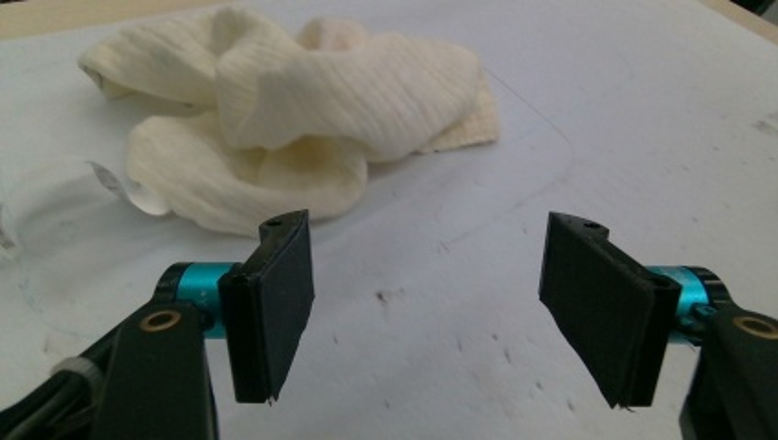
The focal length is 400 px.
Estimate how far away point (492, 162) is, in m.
0.237
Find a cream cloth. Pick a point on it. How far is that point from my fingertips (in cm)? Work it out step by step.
Where the fingertips would meet: pixel (425, 242), depth ≈ 11.2 cm
Cream cloth: pixel (338, 98), depth ≈ 16.5 cm
Forward = object depth - fingertip depth = 16.5 - 11.2 = 5.3 cm
Right of the fingertips ≈ -3.1 cm
Down from the fingertips ≈ -5.7 cm
Distance = √(forward² + right² + down²) = √(5.3² + (-3.1)² + (-5.7)²) = 8.4 cm
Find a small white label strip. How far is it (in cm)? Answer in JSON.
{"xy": [138, 197], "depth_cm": 17.1}
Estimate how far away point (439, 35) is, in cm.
31.4
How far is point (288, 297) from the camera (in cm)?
8.6
